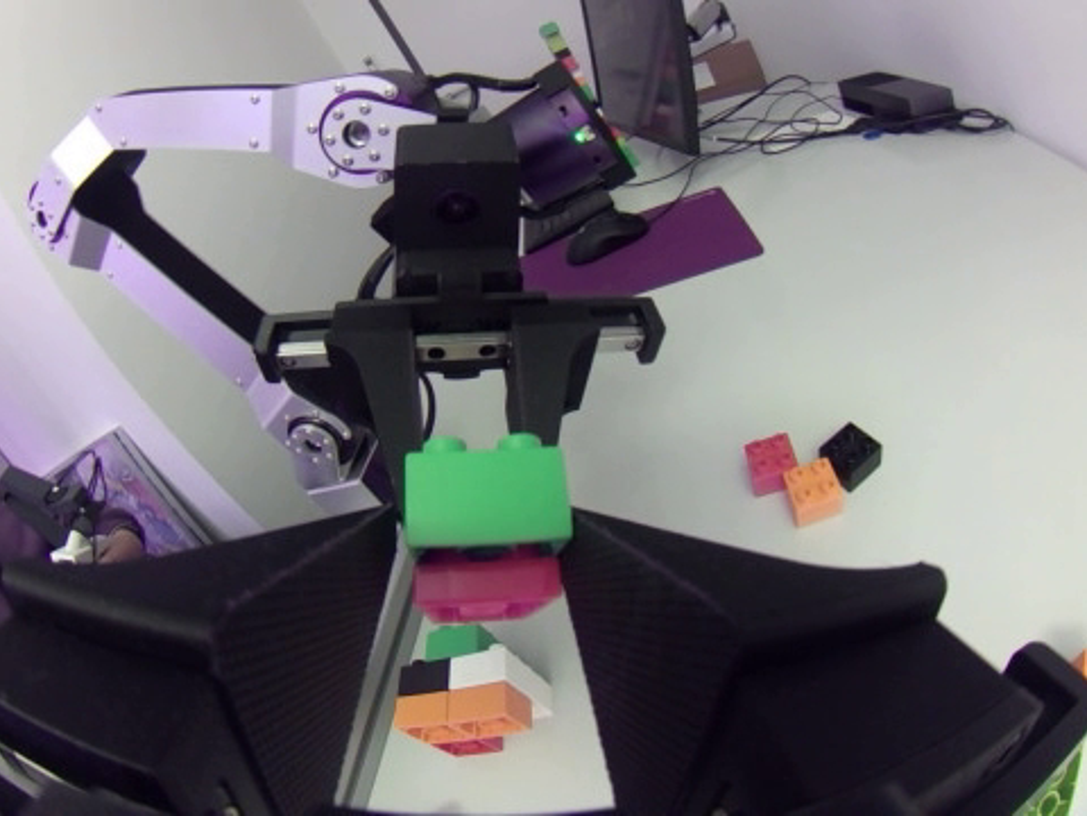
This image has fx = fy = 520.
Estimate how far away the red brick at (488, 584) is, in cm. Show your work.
Real size ≈ 3.1 cm
Edges: (412, 587), (560, 582)
Apparent size = sqrt((560 - 412)^2 + (587 - 582)^2) = 148 px
Depth = focal length * real size / apparent size = 520 * 3.1 / 148 = 10.9 cm
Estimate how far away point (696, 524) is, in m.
0.300
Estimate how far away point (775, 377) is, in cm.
35.8
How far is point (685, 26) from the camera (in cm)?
56.3
